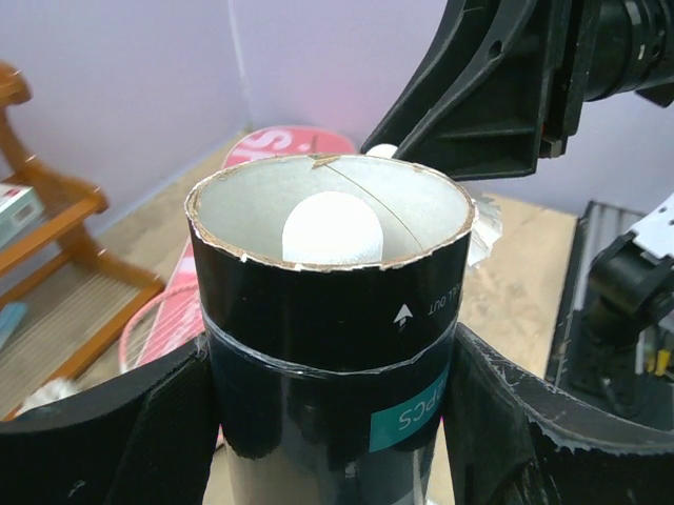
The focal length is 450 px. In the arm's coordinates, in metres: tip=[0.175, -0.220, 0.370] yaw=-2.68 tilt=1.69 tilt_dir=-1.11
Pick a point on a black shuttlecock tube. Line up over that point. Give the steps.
Black shuttlecock tube: at (330, 334)
Where the gripper would land: (345, 333)
Gap right in the image ≈ 0.001 m
Gap up in the image ≈ -0.039 m
Image right, in the arm's axes = (cos(yaw), sin(yaw)) = (cos(-2.68), sin(-2.68)) = (-0.895, -0.445)
Image up, in the arm's axes = (-sin(yaw), cos(yaw)) = (0.445, -0.895)
Move = gap right × image right + gap up × image up = 0.001 × (-0.895, -0.445) + (-0.039) × (0.445, -0.895) = (-0.018, 0.034) m
Goal = tip + move = (0.175, -0.220) + (-0.018, 0.034) = (0.157, -0.186) m
Length of the move = √((-0.018)² + 0.034²) = 0.038 m
Lined up to begin with (within 0.02 m)? 0.038 ≥ 0.02, so no
